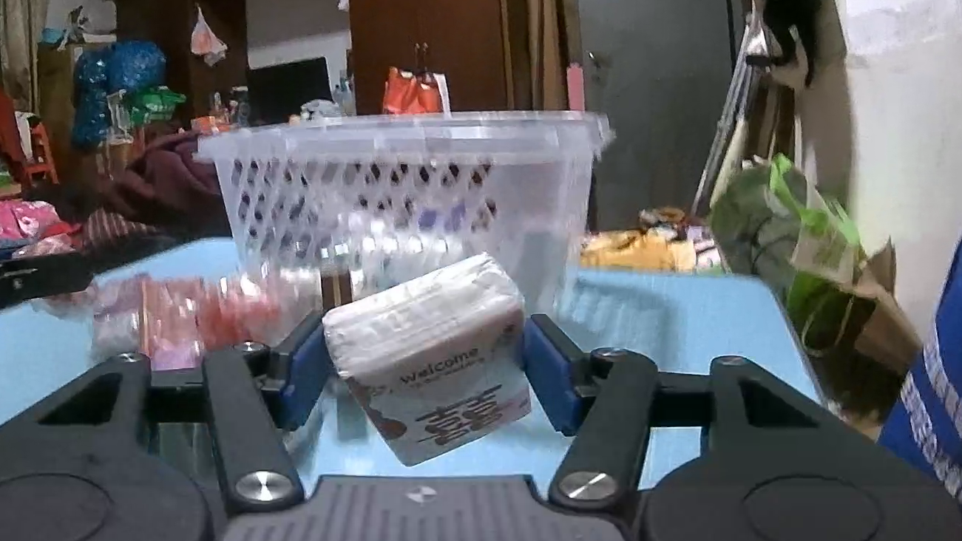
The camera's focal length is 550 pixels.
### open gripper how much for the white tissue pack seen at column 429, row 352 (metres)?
0.041 m wide.

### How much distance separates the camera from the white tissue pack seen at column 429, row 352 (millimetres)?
About 119 mm from the camera.

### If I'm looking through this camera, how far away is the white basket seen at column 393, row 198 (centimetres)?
About 32.4 cm from the camera.

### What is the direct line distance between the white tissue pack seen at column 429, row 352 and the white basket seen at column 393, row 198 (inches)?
~8.2 in

